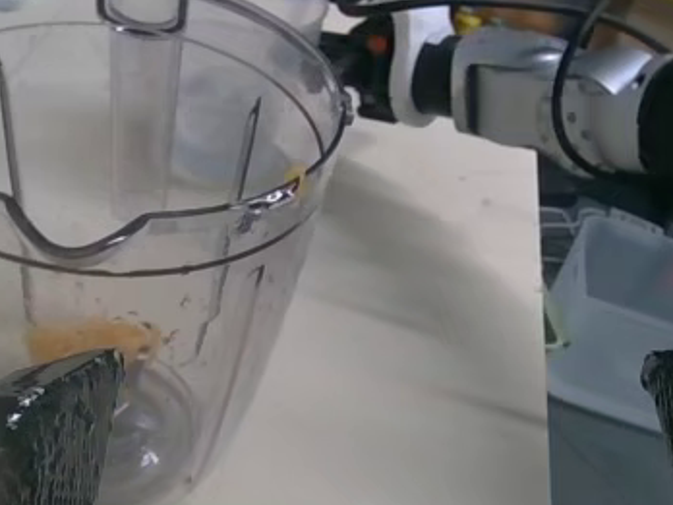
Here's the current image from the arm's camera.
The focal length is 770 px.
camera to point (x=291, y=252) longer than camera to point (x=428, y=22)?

no

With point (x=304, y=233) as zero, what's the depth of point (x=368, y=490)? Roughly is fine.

~119 mm

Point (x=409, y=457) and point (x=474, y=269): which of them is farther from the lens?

point (x=474, y=269)

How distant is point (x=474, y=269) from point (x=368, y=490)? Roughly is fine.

~182 mm

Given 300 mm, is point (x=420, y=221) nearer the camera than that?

no

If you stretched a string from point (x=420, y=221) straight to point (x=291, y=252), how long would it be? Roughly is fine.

~294 mm

